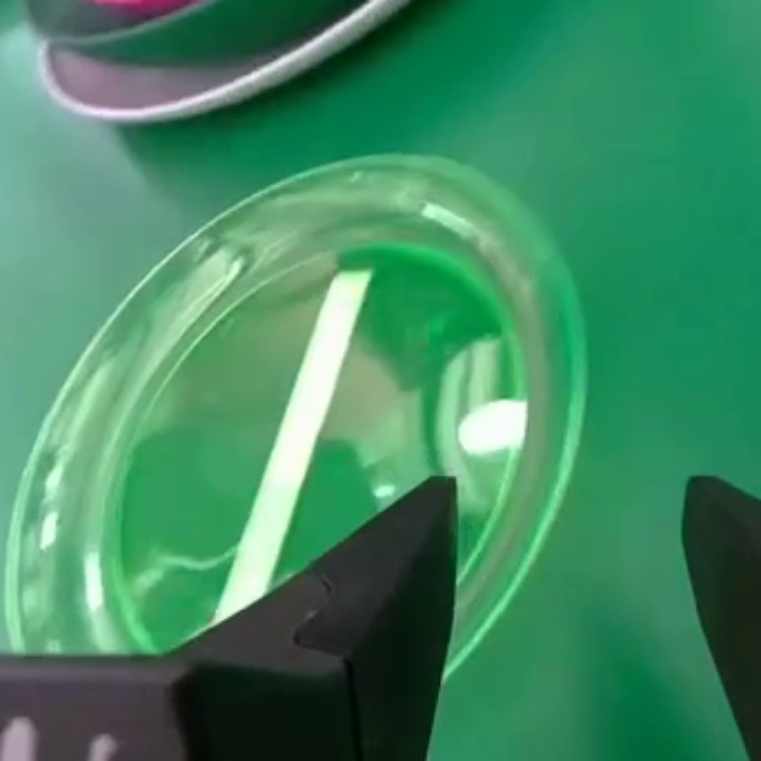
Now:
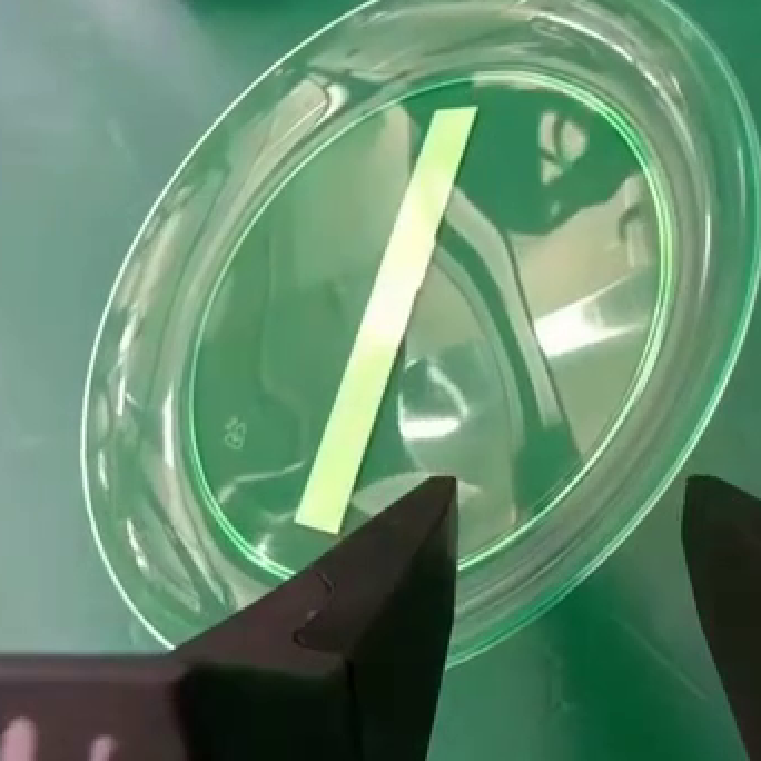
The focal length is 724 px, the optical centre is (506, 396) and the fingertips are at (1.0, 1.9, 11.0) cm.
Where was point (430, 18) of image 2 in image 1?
[319, 202]
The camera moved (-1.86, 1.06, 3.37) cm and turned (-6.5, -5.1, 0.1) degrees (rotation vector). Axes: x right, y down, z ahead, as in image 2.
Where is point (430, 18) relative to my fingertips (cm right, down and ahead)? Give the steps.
Match in image 1: (319, 202)
Lens distortion: small
Without the rotation = (319, 202) rotated by (6.5, 5.1, -0.1) degrees = (380, 116)
Parallax in y = 116 - 18 = 98 px
Pixels from centre = 116 - 396 = -280 px
Depth = (focal length * move down - pixels from centre * move ahead) / parallax = (724 * 1.06 - (-280) * 3.37) / 98 = (767.44 - (-943.6)) / 98 = 1711.04 / 98 = 17.5 cm
Right of the camera = (x - centre x) * depth / focal length = (430 - 506) * 17.5 / 724 = -1.8 cm
Down from the camera = (y - centre y) * depth / focal length = (18 - 396) * 17.5 / 724 = -9.1 cm
From the fingertips = (right, down, depth) - fingertips = (-1.8, -9.1, 17.5) - (1.0, 1.9, 11.0) = (-2.8, -11.0, 6.5) cm
Is that point where the fingertips would close? no
